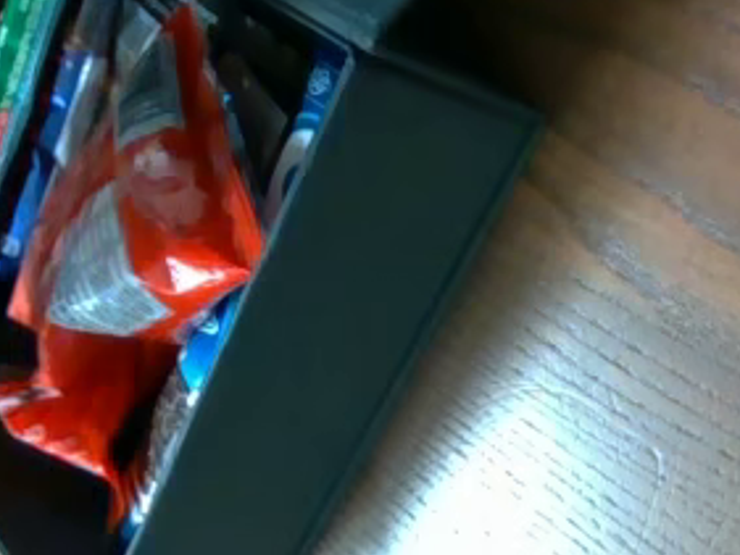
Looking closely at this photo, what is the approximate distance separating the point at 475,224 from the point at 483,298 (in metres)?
0.022

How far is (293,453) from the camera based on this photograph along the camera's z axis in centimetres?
23.1

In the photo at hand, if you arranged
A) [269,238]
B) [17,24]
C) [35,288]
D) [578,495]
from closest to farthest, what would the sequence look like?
[269,238]
[578,495]
[35,288]
[17,24]

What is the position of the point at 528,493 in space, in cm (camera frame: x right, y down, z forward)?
(4.3, 5.9, 23.1)

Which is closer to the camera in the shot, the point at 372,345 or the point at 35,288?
the point at 372,345

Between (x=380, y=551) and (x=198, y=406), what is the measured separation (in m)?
0.098

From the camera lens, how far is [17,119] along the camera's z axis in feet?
1.008

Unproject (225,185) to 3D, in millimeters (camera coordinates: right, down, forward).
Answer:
(-38, -23, 222)

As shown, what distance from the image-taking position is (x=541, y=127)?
22.6cm

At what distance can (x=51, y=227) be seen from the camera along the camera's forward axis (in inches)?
10.27

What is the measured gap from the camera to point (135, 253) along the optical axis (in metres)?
0.211

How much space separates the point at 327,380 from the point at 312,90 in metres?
0.076

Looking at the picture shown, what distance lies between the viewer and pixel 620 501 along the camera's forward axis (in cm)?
21.6

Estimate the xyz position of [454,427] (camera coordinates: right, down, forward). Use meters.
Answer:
(0.024, 0.044, 0.245)

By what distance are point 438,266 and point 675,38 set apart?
0.261ft

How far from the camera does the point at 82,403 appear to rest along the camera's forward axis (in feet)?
0.832

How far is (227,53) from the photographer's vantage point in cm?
26.3

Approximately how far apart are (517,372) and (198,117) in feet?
0.365

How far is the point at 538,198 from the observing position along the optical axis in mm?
232

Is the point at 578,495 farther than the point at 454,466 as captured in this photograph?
No

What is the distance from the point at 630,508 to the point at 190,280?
0.409ft

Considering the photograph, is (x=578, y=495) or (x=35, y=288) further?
(x=35, y=288)

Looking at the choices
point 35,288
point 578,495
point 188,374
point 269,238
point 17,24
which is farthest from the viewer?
point 17,24
